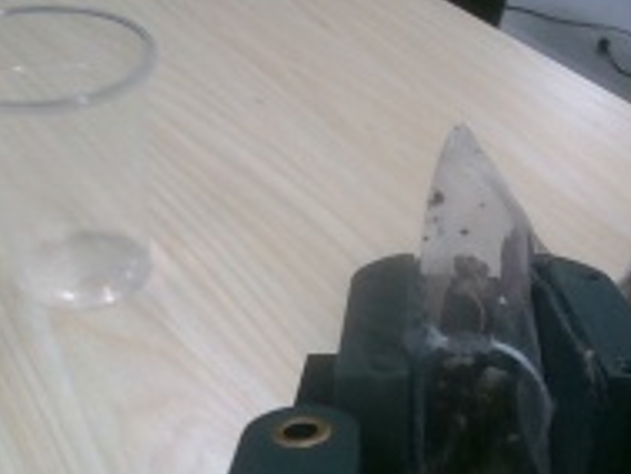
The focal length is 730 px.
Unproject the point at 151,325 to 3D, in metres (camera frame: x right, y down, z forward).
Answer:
(-0.060, 0.034, 0.282)

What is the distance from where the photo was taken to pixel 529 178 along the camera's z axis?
0.370m

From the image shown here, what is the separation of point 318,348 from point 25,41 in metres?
0.151

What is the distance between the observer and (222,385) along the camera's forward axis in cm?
26.1

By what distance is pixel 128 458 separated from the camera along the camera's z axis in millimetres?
238

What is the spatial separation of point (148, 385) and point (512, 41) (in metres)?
0.355

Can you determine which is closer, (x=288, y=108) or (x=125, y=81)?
(x=125, y=81)

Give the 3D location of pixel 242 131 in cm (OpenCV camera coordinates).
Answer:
(-3.6, -5.4, 38.6)

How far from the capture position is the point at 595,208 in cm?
35.2

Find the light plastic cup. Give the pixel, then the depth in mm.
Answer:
[45,141], 232 mm

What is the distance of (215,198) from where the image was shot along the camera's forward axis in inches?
13.48

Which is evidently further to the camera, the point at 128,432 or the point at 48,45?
the point at 48,45

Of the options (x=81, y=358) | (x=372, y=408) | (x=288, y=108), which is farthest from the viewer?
(x=288, y=108)

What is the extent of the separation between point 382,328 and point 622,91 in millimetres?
1818

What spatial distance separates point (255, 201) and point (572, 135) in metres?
0.190

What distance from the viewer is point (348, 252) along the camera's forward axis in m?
0.318

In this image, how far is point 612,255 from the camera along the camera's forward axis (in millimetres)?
326

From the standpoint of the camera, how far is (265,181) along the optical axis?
0.353 metres
